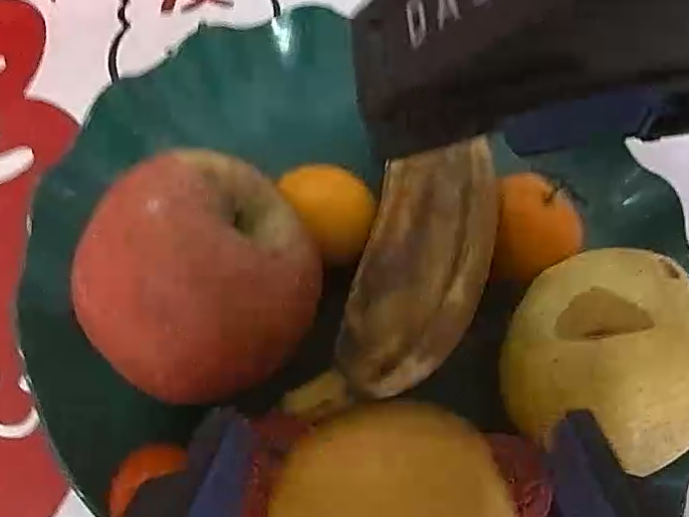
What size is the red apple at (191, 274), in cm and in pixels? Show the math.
Actual size ≈ 6.4 cm
Opposite edges: (117, 181), (272, 375)
Size in the image = √((272 - 117)² + (375 - 181)²) = 248 px
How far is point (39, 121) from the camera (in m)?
0.217
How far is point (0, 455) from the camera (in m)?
0.154
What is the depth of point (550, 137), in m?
0.169
